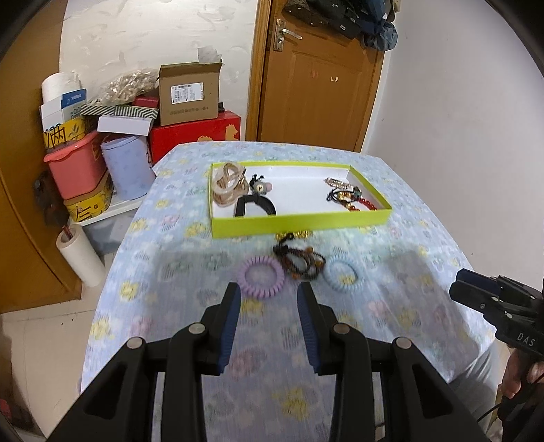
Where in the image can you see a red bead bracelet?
(363, 201)

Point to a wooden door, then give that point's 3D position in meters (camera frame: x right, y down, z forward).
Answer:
(319,82), at (0.266, -0.777, 0.983)

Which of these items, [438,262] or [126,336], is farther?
[438,262]

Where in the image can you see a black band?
(254,206)

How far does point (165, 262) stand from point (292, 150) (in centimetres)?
41.1

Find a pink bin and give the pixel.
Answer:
[76, 165]

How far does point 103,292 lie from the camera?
0.560 feet

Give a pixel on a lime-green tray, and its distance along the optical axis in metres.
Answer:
[299,222], 0.268 metres

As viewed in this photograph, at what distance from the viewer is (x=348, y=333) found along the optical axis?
0.231ft

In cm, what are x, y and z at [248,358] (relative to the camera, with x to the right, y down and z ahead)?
(-1.9, 11.7, 15.3)

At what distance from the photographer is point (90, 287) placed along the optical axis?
0.621 m

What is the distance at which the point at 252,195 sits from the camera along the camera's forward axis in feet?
0.993

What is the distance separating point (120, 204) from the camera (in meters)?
0.687

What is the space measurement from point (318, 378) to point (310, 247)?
0.507 ft

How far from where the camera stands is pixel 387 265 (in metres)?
0.253

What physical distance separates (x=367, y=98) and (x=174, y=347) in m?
1.598

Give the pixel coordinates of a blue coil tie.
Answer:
(343, 277)

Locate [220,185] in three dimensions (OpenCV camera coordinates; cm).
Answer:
(-7.3, -5.2, 29.5)

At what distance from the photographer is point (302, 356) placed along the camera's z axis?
0.159m

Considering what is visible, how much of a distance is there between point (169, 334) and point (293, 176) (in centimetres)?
33.0

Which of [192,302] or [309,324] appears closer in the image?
[309,324]

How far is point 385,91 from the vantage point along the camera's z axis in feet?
3.836
